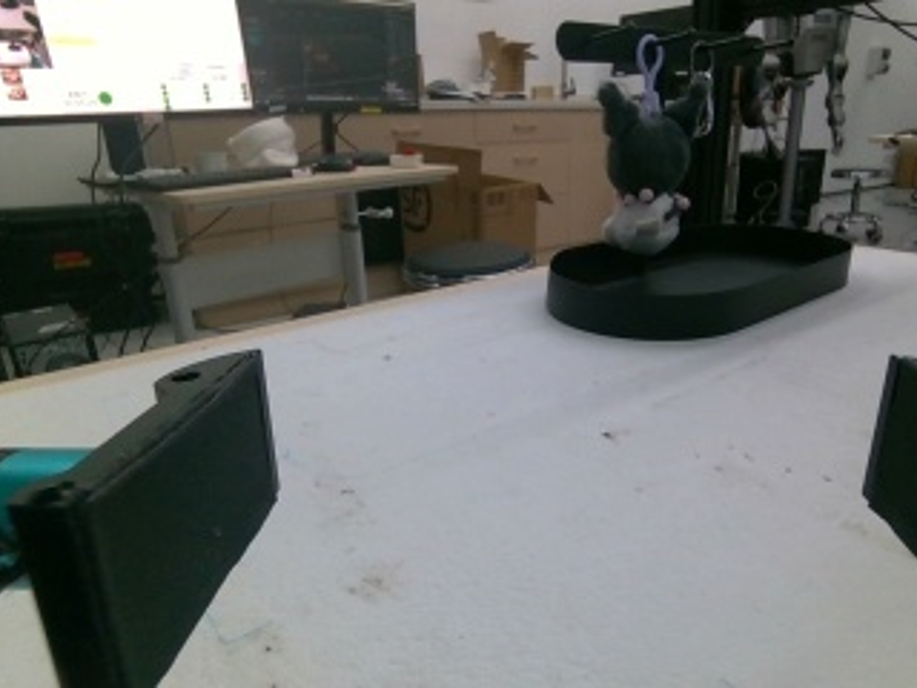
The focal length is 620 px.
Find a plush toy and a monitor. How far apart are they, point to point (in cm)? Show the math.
Plush toy: at (649, 136), depth ≈ 46.5 cm
Monitor: at (61, 61), depth ≈ 135.4 cm
Gap across the image ≈ 118.1 cm
Depth gap = 135.4 − 46.5 = 88.9 cm
Straight-line distance = √(gap across the image² + depth gap²) = √(118.1² + 88.9²) = 147.8 cm
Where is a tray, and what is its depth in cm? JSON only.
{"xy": [686, 296], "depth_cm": 38.6}
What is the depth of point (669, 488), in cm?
24.1
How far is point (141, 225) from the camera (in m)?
2.407
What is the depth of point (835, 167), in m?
4.255
